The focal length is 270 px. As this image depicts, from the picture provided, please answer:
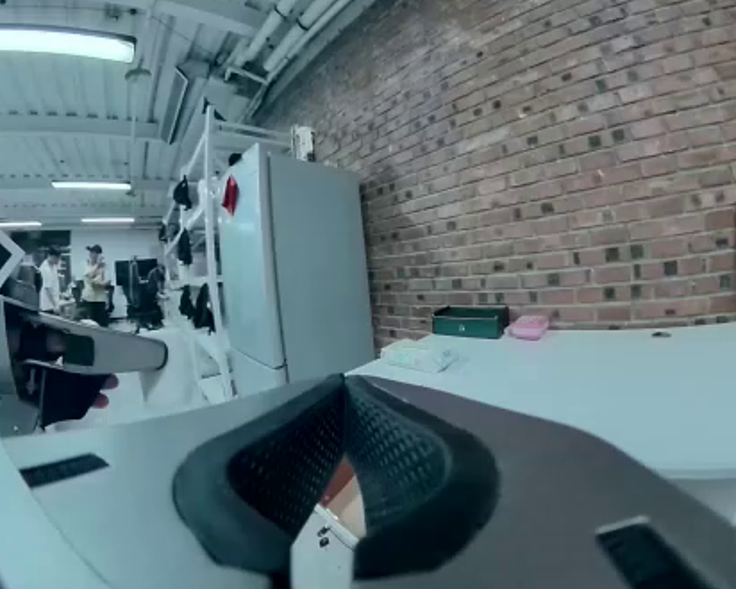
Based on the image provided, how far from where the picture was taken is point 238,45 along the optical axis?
1.388 m

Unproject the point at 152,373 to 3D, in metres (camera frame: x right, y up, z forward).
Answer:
(-0.171, -0.072, 0.182)

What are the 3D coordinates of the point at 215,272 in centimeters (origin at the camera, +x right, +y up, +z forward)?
(-81.1, 9.7, 130.6)

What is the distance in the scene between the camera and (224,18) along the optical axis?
3.562 feet

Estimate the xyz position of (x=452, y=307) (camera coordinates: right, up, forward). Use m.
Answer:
(0.362, -0.062, 1.153)

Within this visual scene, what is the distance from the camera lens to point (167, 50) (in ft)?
4.485

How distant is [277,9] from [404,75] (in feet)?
3.079

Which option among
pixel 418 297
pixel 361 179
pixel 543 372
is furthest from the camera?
pixel 361 179

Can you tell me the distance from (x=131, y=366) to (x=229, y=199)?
1.102 m

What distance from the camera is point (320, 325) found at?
116.6cm

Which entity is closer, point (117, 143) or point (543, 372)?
point (543, 372)

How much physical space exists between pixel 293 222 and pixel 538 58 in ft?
3.847

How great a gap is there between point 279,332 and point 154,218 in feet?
14.749

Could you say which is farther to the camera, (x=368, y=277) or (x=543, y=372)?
(x=368, y=277)

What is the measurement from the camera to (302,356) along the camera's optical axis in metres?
1.102

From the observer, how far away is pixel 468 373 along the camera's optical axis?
68.1cm

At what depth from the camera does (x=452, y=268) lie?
1129 millimetres

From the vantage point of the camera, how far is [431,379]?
2.229 feet

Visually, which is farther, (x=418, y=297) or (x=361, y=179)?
(x=361, y=179)

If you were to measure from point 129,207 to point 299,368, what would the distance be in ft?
15.839

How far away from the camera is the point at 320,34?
54.24 inches

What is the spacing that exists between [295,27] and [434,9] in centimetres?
92.2

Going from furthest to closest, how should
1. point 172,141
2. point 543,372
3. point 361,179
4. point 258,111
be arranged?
1. point 172,141
2. point 258,111
3. point 361,179
4. point 543,372
